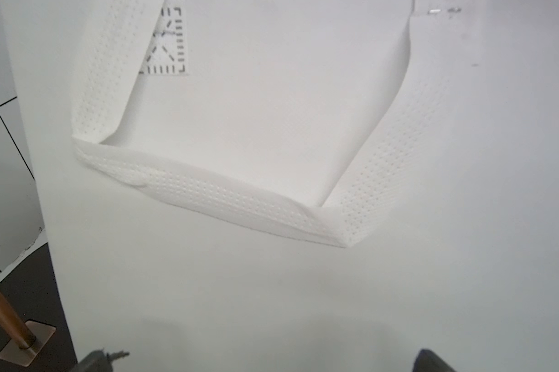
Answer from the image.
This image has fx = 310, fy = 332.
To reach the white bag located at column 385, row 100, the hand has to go right.
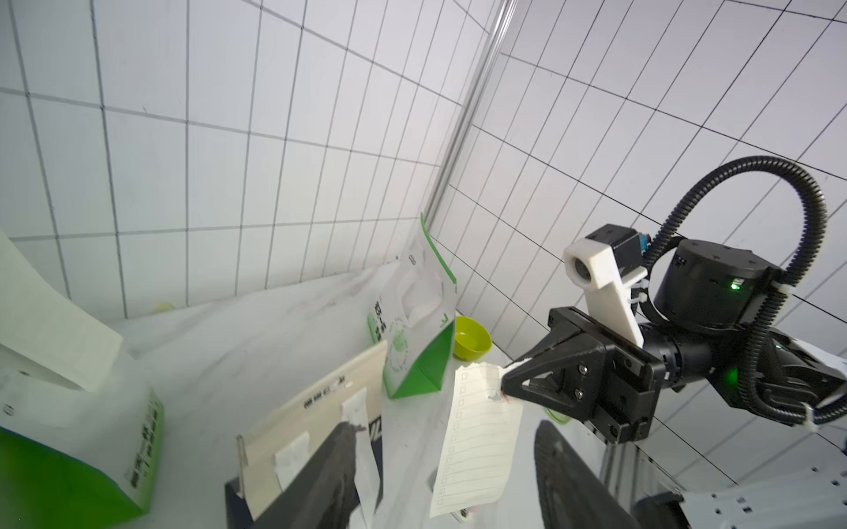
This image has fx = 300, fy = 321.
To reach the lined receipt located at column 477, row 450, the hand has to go right.
